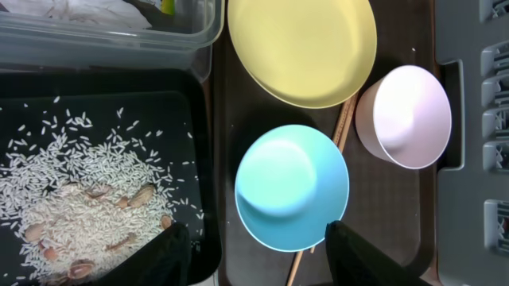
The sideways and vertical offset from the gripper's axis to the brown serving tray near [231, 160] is 0.026 meters left and 0.064 meters down.
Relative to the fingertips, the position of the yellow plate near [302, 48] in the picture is higher.
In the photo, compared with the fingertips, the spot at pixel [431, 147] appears higher.
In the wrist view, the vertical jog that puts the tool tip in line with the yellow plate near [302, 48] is 0.040 meters up.
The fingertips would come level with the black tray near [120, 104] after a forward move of 0.161 meters.
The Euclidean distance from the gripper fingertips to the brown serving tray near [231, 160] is 0.181 meters.
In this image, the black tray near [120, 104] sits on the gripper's left.
